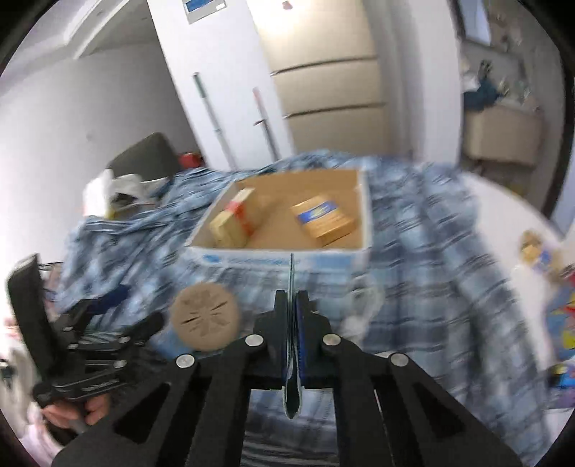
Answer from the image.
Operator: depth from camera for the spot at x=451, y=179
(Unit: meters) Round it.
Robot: 0.29 m
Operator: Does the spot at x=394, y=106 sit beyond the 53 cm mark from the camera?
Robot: yes
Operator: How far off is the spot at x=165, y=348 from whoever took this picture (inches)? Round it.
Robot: 8 in
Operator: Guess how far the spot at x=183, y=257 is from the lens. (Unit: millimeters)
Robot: 341 mm
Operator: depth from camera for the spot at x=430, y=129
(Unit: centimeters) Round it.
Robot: 92 cm
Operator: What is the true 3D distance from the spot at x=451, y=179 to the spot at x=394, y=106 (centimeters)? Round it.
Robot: 136 cm
